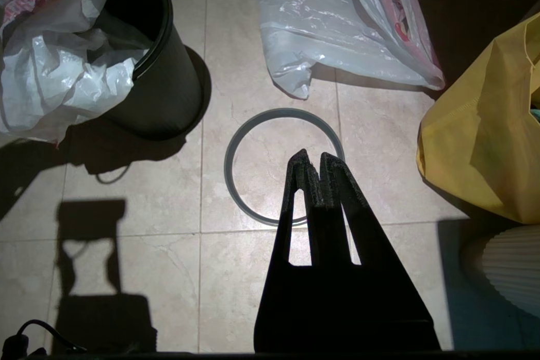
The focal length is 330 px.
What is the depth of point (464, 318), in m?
0.609
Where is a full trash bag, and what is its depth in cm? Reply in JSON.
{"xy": [59, 76], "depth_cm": 42.0}
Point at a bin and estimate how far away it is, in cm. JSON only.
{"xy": [167, 92], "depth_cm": 56.7}
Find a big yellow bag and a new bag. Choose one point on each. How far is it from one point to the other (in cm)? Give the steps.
Big yellow bag: at (503, 133), depth: about 48.5 cm
New bag: at (322, 35), depth: about 69.4 cm
Gap across the image: about 34.2 cm
Depth gap = 69.4 - 48.5 = 20.9 cm
Total distance = sqrt(gap across the image^2 + depth gap^2) = sqrt(34.2^2 + 20.9^2) = 40.1 cm
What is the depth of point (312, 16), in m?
0.705
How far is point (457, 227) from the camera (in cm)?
65.1
